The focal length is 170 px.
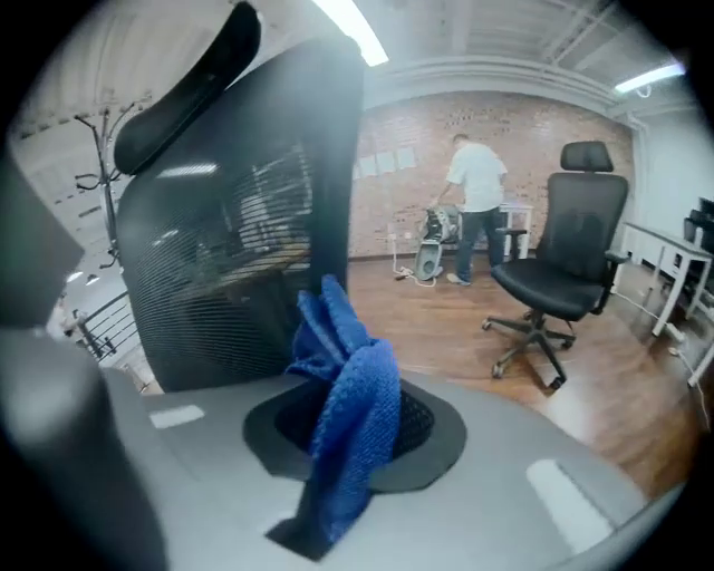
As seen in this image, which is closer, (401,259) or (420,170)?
(420,170)

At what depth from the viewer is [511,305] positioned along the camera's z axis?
1.070 meters

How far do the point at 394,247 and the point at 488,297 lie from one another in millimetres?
1600

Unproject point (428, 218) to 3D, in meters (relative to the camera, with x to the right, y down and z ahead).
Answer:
(0.793, -0.747, 1.755)

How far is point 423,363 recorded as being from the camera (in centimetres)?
89.9

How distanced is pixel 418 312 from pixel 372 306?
45.0cm

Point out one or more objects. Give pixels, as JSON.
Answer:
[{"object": "cloth", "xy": [346, 390]}, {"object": "standing person", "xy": [474, 206]}]

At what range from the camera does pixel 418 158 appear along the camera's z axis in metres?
1.885

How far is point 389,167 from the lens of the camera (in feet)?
6.780

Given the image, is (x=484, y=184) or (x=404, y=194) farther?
(x=404, y=194)

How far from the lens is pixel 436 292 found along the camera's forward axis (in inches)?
59.75

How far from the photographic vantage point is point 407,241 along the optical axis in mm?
2459

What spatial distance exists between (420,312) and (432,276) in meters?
0.651

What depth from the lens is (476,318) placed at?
1.081m

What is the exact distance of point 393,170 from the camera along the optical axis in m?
2.068

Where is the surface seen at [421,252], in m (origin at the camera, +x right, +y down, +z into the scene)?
(0.734, -0.370, 1.900)

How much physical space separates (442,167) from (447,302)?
71.06 inches

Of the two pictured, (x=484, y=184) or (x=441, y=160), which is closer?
(x=484, y=184)
